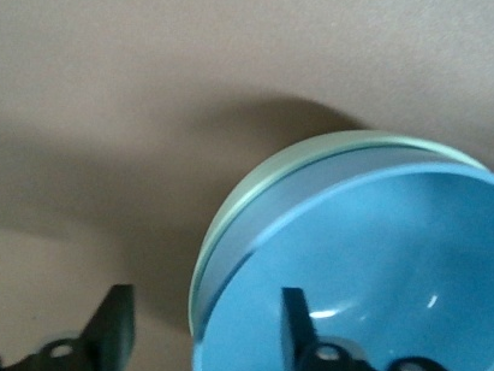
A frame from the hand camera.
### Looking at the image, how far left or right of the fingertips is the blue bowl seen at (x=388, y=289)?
right by 84 millimetres

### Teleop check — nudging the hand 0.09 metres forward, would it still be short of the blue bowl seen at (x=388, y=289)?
no

